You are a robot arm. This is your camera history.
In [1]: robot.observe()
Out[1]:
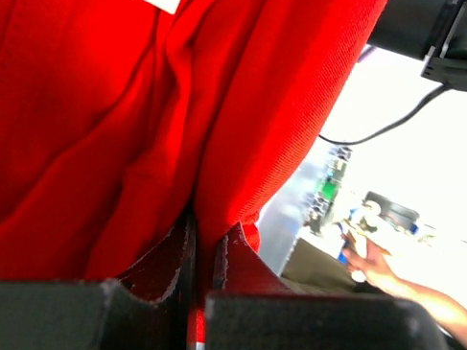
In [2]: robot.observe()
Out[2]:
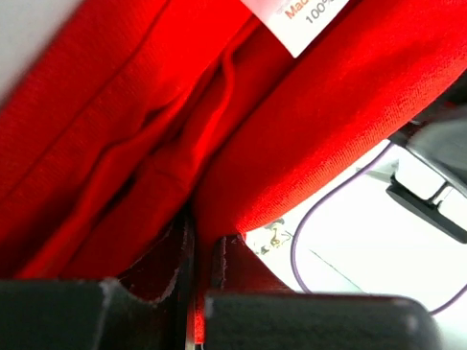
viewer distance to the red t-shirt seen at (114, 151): 10.7 centimetres
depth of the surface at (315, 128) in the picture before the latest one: 12.0 centimetres
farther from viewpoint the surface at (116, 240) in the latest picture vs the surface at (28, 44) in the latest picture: the surface at (116, 240) in the latest picture
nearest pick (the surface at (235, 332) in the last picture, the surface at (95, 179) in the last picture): the surface at (235, 332) in the last picture
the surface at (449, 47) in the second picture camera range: 10.6 centimetres
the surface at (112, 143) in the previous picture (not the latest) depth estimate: 11.0 centimetres
